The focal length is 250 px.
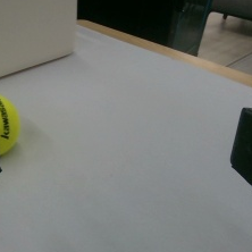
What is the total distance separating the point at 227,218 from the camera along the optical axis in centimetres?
22.2

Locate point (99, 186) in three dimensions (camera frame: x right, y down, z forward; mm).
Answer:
(-26, 58, 234)

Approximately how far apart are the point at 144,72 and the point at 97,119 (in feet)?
0.561

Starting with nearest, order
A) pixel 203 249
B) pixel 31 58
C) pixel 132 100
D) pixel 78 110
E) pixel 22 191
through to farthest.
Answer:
pixel 203 249 < pixel 22 191 < pixel 78 110 < pixel 132 100 < pixel 31 58

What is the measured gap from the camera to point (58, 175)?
23.9 centimetres

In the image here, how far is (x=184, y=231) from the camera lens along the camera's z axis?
0.680 feet

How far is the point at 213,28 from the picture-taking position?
3180 millimetres

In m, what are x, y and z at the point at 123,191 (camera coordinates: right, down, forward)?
(-0.003, 0.061, 0.233)

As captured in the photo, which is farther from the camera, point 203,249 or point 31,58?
point 31,58

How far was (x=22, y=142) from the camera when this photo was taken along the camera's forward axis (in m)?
0.271

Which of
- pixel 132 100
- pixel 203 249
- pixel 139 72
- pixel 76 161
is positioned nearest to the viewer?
pixel 203 249

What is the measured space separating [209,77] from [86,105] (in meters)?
0.233

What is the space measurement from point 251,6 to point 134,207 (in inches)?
112.49

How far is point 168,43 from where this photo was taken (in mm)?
1675

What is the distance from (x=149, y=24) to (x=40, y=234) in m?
1.478

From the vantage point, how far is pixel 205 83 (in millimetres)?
430

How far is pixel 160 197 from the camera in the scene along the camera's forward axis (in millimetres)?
233

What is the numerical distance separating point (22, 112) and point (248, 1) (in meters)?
2.786

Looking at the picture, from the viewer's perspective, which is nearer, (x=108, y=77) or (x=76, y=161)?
(x=76, y=161)

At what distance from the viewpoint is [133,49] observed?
0.537 meters

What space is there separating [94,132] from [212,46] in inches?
104.39

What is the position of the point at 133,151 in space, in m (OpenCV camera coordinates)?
(0.007, 0.028, 0.278)

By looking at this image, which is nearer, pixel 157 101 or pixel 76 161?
pixel 76 161
